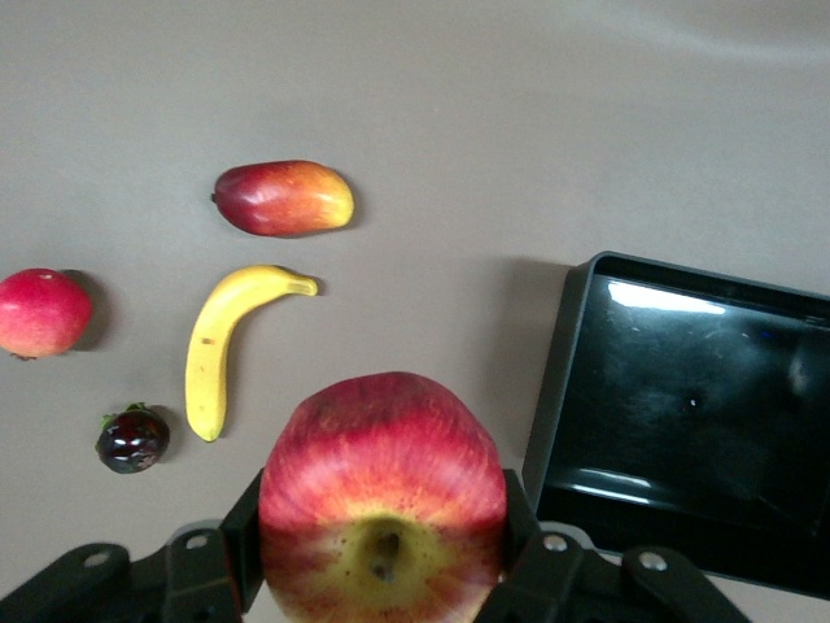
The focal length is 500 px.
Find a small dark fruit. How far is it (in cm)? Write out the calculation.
Position in the image: (134, 440)
Edge pixels: (120, 412), (146, 469)
Size in the image = √((146 − 120)² + (469 − 412)²) = 63 px
Actual size ≈ 5.9 cm
Distance from the camera = focal length × actual size ÷ size in the image = 500 × 5.9 ÷ 63 = 46.8 cm
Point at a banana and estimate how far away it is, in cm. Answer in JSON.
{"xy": [218, 347], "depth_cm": 46.4}
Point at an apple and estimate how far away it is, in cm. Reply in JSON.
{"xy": [383, 482], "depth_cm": 12.1}
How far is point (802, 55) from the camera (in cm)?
46.5
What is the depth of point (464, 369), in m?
0.507
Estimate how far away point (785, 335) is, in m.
0.504
